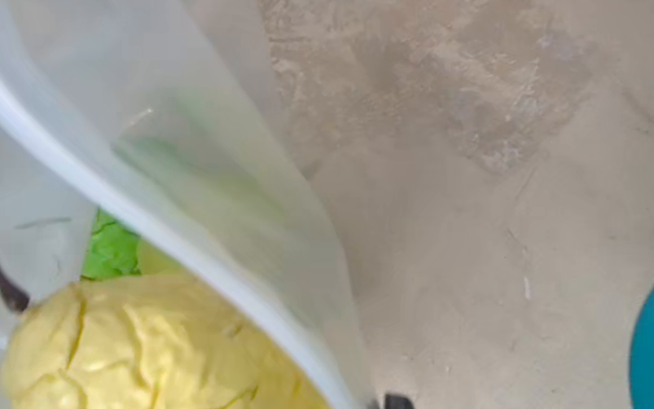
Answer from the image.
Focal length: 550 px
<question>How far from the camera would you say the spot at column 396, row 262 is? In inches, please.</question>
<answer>about 10.5 inches</answer>
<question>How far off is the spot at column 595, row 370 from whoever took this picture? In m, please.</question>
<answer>about 0.224 metres</answer>
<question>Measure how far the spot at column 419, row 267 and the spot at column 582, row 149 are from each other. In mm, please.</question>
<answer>about 91 millimetres</answer>
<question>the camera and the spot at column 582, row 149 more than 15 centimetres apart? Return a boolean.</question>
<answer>true</answer>
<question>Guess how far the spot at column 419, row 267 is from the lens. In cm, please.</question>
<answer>about 26.1 centimetres</answer>
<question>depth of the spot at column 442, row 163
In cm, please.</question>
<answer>about 26.7 centimetres</answer>
